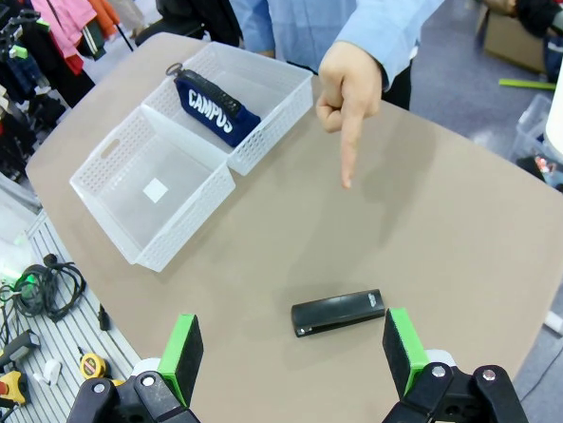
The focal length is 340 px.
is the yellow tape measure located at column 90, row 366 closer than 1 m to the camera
Yes
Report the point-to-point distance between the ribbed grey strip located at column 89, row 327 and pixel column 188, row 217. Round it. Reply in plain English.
They're about 0.43 m apart.
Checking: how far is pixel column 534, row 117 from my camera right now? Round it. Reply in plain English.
The camera is 1.44 m from pixel column 534, row 117.
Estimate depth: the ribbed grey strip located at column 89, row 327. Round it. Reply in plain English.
0.68 m, roughly.
